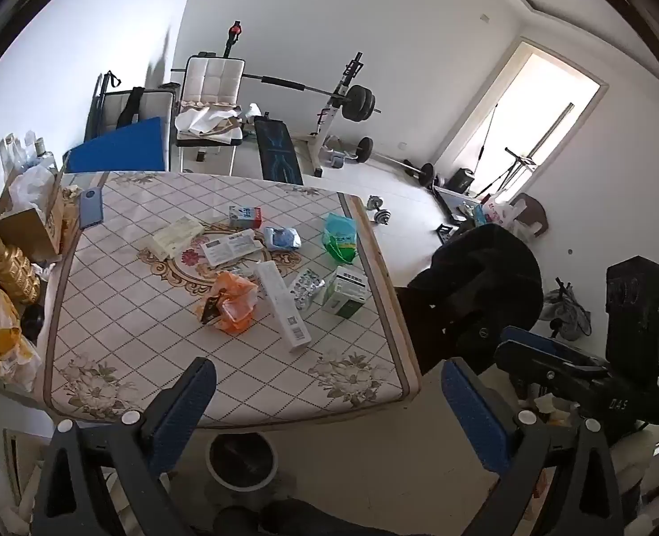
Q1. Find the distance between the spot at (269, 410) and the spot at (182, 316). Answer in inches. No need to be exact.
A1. 10 inches

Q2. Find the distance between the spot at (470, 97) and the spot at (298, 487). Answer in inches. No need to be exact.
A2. 145 inches

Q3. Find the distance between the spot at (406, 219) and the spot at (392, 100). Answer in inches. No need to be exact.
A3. 49 inches

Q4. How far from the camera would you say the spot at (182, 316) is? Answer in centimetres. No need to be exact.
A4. 51 centimetres

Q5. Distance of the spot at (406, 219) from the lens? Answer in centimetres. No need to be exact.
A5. 240 centimetres

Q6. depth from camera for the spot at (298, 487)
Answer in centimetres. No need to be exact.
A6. 91 centimetres

